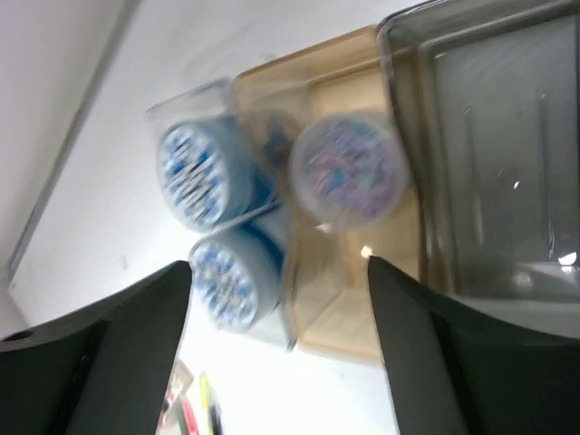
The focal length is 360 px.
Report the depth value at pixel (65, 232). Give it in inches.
20.0in
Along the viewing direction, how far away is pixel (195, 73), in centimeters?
28.0cm
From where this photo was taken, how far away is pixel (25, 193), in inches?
20.2in
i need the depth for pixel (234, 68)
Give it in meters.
0.258m
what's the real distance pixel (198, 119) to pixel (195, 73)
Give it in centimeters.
10.8cm
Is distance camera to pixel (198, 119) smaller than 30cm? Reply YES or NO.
YES
